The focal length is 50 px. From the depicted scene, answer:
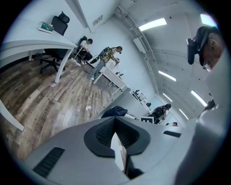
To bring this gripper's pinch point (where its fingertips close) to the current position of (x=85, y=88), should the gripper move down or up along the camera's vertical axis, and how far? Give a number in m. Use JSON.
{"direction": "up", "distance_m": 0.106}

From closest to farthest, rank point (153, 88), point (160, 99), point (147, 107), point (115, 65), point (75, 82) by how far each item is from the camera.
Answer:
point (75, 82) → point (147, 107) → point (115, 65) → point (160, 99) → point (153, 88)

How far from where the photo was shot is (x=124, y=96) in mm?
255

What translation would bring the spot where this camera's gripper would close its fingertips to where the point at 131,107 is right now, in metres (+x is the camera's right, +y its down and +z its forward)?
(0.092, 0.044, 0.199)

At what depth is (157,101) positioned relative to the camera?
15.223 ft

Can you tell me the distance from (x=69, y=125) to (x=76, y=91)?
69.5cm

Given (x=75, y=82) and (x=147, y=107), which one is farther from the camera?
(x=147, y=107)

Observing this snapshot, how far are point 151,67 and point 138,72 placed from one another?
0.974 metres

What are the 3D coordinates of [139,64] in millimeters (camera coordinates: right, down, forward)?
(1764, -1854, 3416)

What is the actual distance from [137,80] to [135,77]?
0.420 m

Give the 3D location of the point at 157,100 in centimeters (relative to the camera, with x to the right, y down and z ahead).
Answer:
(436.5, 101.8, 473.1)

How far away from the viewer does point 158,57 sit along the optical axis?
2635 mm

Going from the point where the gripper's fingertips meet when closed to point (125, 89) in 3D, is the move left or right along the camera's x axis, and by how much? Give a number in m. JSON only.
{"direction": "right", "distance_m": 0.039}

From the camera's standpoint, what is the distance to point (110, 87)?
9.386ft

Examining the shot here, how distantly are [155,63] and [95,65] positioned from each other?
389.8cm

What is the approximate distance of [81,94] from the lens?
1.050m

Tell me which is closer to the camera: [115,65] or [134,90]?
[115,65]

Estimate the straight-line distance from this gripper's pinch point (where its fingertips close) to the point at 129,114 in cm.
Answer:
31.0

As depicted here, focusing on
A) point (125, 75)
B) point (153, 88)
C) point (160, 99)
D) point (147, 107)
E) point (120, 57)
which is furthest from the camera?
point (153, 88)

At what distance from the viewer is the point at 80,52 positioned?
6.077ft

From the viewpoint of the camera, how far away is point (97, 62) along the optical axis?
9.192ft

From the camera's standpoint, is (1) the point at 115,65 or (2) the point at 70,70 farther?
(1) the point at 115,65

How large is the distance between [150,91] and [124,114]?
631.9 cm

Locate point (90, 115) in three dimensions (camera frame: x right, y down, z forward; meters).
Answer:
(-0.437, 0.449, 0.892)

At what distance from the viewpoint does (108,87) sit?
105.27 inches

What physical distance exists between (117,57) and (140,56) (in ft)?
5.376

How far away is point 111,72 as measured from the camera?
167.1cm
